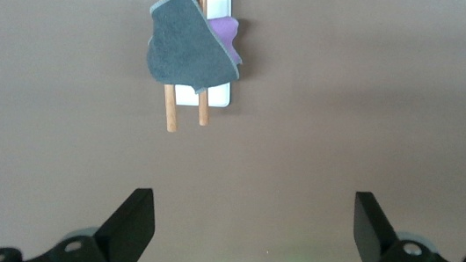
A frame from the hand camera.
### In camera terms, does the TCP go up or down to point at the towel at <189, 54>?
Per the wrist feed, pointing the jaws at the towel at <189, 54> needs a move up.

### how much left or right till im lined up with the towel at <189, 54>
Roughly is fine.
The TCP must translate sideways to align with the towel at <189, 54>, by 105 millimeters left.

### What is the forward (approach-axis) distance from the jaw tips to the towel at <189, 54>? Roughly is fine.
The gripper's remaining advance to be level with the towel at <189, 54> is 291 millimeters.

